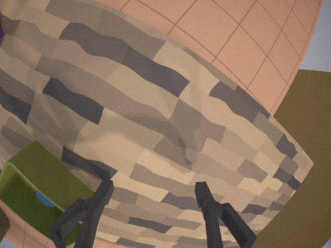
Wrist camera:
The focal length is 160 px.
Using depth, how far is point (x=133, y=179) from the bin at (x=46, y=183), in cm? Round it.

10 cm

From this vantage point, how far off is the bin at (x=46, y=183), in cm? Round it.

12 cm

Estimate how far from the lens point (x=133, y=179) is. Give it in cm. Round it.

18 cm

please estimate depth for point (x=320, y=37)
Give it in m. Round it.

0.79 m

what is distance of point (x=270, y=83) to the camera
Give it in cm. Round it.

17 cm

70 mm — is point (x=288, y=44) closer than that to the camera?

no

